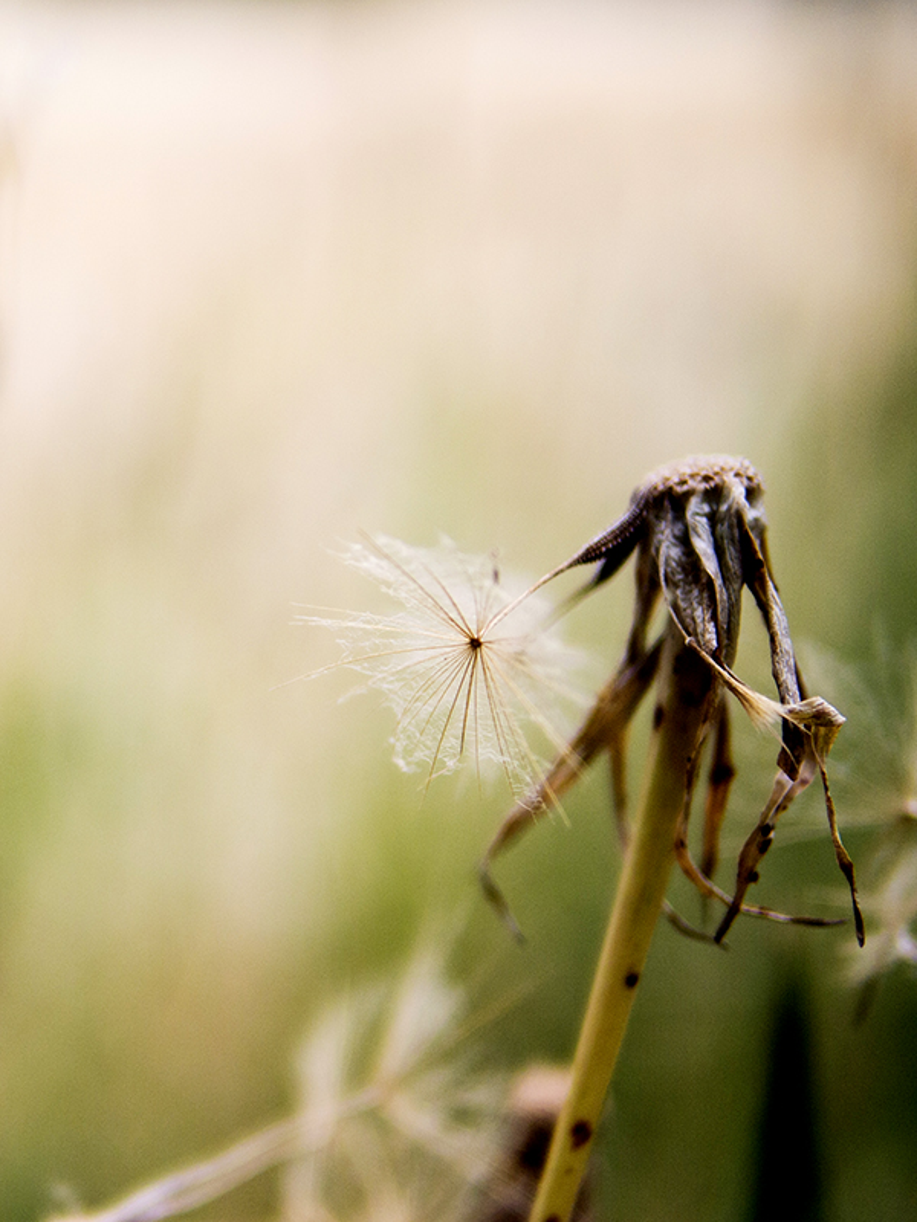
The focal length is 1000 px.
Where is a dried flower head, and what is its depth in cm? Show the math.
Location: (703, 616)
Edges: (685, 460), (717, 937)
Span in pixels = √((717 - 685)² + (937 - 460)²) = 478 px
Actual span ≈ 3.3 cm
Depth = focal length × actual span / span in pixels = 1000 × 3.3 / 478 = 6.9 cm
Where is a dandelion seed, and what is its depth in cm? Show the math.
Location: (457, 660)
Edges: (353, 544), (540, 773)
Span in pixels = √((540 - 353)² + (773 - 544)²) = 296 px
Actual span ≈ 2.3 cm
Depth = focal length × actual span / span in pixels = 1000 × 2.3 / 296 = 7.8 cm
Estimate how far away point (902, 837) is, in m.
0.102
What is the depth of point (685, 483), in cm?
7.0
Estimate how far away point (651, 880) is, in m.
0.074
